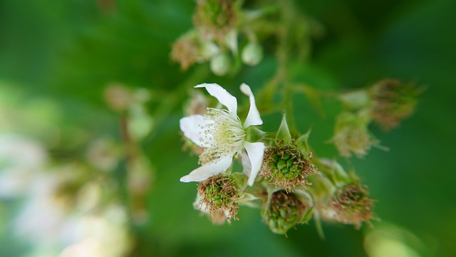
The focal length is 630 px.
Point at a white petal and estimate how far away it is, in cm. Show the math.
Pixel: (209, 170)
Edges: (181, 181), (232, 159)
Size in pixels = √((232 − 181)² + (181 − 159)²) = 56 px
True size ≈ 1.5 cm
Distance from the camera = focal length × true size ÷ size in pixels = 630 × 1.5 ÷ 56 = 16.9 cm
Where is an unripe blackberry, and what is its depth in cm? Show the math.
Pixel: (287, 166)
Edges: (263, 159), (315, 173)
Size in pixels = √((315 − 263)² + (173 − 159)²) = 54 px
True size ≈ 1.4 cm
Distance from the camera = focal length × true size ÷ size in pixels = 630 × 1.4 ÷ 54 = 16.3 cm
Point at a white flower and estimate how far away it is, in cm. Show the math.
Pixel: (223, 135)
Edges: (221, 172), (226, 91)
Size in pixels = √((226 − 221)² + (172 − 91)²) = 81 px
True size ≈ 2.3 cm
Distance from the camera = focal length × true size ÷ size in pixels = 630 × 2.3 ÷ 81 = 17.9 cm
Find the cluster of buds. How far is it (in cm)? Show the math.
Pixel: (276, 165)
Edges: (186, 141), (365, 186)
Size in pixels = √((365 − 186)² + (186 − 141)²) = 185 px
True size ≈ 5.1 cm
Distance from the camera = focal length × true size ÷ size in pixels = 630 × 5.1 ÷ 185 = 17.4 cm
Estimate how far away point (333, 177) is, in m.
0.178
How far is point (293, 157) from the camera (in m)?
0.163
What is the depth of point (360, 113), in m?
0.199
